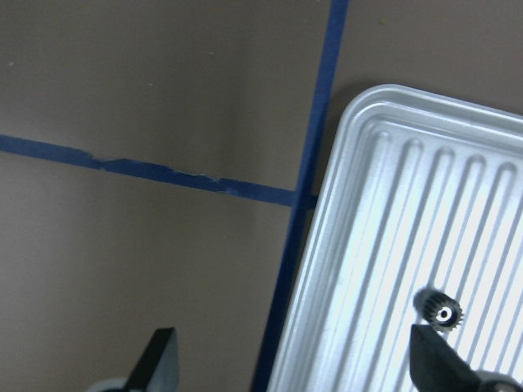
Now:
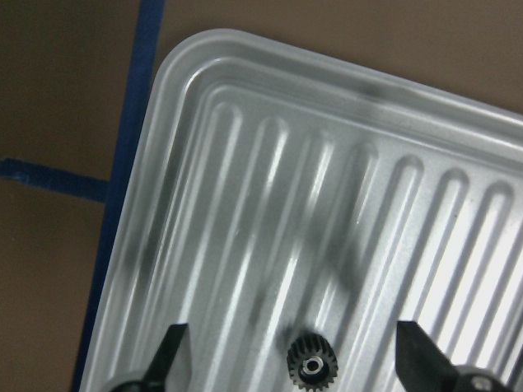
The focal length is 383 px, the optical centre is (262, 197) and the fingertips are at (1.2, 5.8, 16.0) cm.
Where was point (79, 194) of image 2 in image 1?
[273, 201]
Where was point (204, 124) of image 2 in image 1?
[365, 149]
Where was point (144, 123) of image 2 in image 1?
[329, 149]
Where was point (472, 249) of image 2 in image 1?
out of view
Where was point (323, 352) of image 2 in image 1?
[451, 304]
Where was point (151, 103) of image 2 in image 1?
[337, 136]
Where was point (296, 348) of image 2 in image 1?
[432, 302]
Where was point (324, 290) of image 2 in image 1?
[447, 262]
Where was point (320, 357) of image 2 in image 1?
[449, 308]
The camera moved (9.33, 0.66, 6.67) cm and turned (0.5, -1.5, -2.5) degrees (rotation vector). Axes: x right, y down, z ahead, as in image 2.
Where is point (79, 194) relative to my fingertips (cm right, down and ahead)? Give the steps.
In image 1: (273, 201)
Lens distortion: small
Without the rotation = (273, 201) rotated by (-0.5, 1.5, 2.5) degrees = (283, 205)
Shift in x = 283 − 79 = 204 px
Pixels from centre = 283 − 262 = 21 px
Depth = (focal length × move right − pixels from centre × move ahead) / shift = (383 × 9.33 − 21 × 6.67) / 204 = (3573.39 − 140.07) / 204 = 3433.32 / 204 = 16.8 cm
Right of the camera = (x − centre x) × depth / focal length = (79 − 262) × 16.8 / 383 = -8.0 cm
Down from the camera = (y − centre y) × depth / focal length = (194 − 197) × 16.8 / 383 = -0.1 cm
From the fingertips = (right, down, depth) − fingertips = (-8.0, -0.1, 16.8) − (1.2, 5.8, 16.0) = (-9.2, -5.9, 0.8) cm
Between the fingers? no
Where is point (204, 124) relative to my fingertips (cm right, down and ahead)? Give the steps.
In image 1: (365, 149)
Lens distortion: small
Without the rotation = (365, 149) rotated by (-0.5, 1.5, 2.5) degrees = (378, 157)
Shift in x = 378 − 204 = 174 px
Pixels from centre = 378 − 262 = 116 px
Depth = (focal length × move right − pixels from centre × move ahead) / shift = (383 × 9.33 − 116 × 6.67) / 174 = (3573.39 − 773.72) / 174 = 2799.67 / 174 = 16.1 cm
Right of the camera = (x − centre x) × depth / focal length = (204 − 262) × 16.1 / 383 = -2.4 cm
Down from the camera = (y − centre y) × depth / focal length = (124 − 197) × 16.1 / 383 = -3.1 cm
From the fingertips = (right, down, depth) − fingertips = (-2.4, -3.1, 16.1) − (1.2, 5.8, 16.0) = (-3.6, -8.9, 0.1) cm
Between the fingers? no
